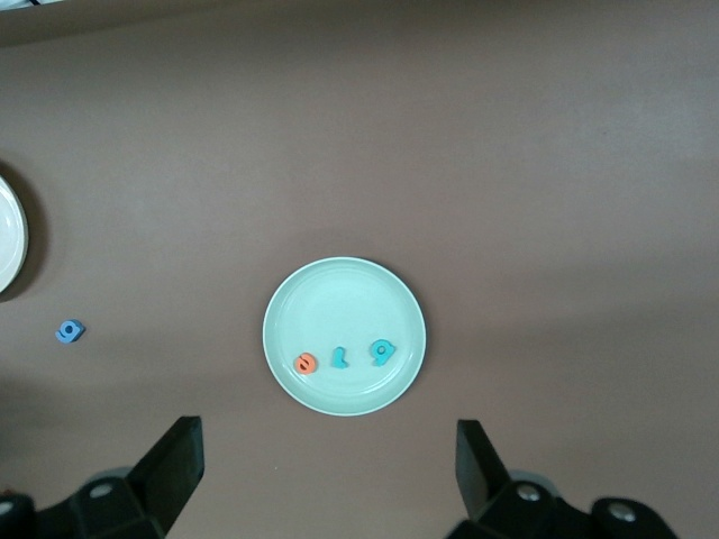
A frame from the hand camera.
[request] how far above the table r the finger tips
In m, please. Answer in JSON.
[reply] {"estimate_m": 0.380}
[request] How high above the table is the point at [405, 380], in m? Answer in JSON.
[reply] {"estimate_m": 0.019}
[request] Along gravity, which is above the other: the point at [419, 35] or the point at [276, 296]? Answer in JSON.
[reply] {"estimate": "point at [276, 296]"}
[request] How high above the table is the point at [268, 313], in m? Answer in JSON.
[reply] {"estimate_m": 0.028}
